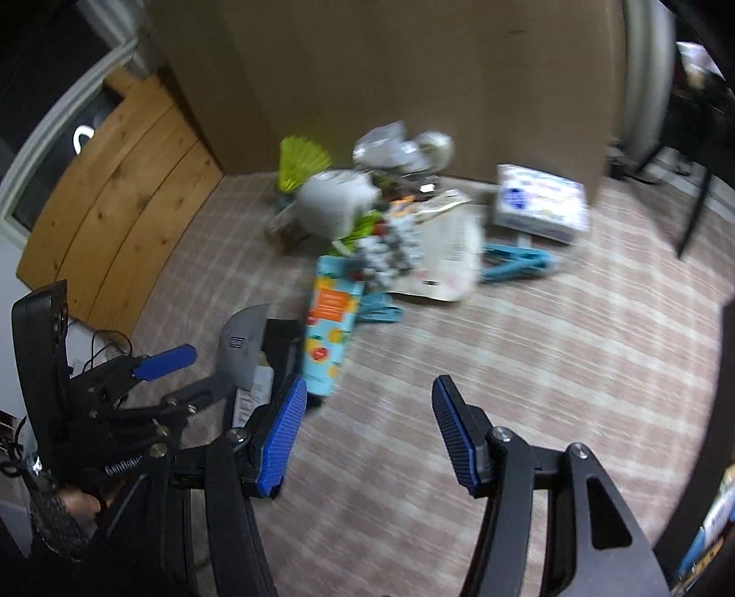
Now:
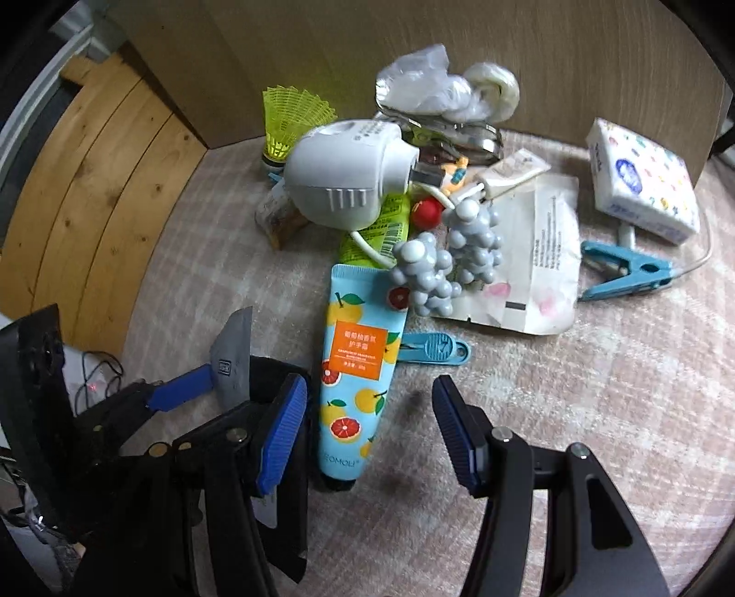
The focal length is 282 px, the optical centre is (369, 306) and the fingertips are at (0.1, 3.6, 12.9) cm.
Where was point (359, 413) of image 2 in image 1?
[329, 343]
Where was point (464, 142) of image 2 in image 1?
[410, 185]
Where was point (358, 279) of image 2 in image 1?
[335, 264]
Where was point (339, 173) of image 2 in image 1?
[328, 204]
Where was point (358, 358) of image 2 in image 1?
[331, 309]
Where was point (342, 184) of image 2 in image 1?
[330, 211]
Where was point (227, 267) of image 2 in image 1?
[241, 266]
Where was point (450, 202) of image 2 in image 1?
[395, 224]
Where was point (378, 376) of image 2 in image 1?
[343, 320]
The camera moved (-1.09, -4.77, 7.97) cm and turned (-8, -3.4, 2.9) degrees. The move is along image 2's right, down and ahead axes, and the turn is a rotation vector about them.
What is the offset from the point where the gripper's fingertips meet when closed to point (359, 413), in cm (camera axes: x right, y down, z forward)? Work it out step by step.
Same point in image 1: (329, 343)
Lens distortion: small
Corrected for the turn = (329, 343) rotated by (8, 3.4, -2.9) degrees = (347, 305)
Disparity in y = 305 - 413 = -108 px
Pixels from centre = 305 - 306 = -1 px
Depth = (focal length × move down - pixels from centre × move ahead) / disparity = (282 × (-4.77) - (-1) × 7.97) / (-108) = (-1345.14 - (-7.97)) / (-108) = -1337.17 / (-108) = 12.4 cm
Right of the camera ≈ -0.5 cm
Down from the camera ≈ 4.9 cm
From the fingertips = (right, down, depth) - fingertips = (-0.5, 4.9, 12.4) - (0.1, 3.6, 12.9) = (-0.6, 1.3, -0.5) cm
Between the fingers? maybe
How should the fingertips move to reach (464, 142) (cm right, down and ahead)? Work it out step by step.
Same point in image 1: (410, 185)
Lens distortion: too large to triangulate
Estimated depth ≈ 13.8 cm
Right of the camera ≈ 5.5 cm
Down from the camera ≈ -9.6 cm
From the fingertips = (right, down, depth) - fingertips = (5.5, -9.6, 13.8) - (0.1, 3.6, 12.9) = (5.4, -13.2, 0.9) cm
Between the fingers? no
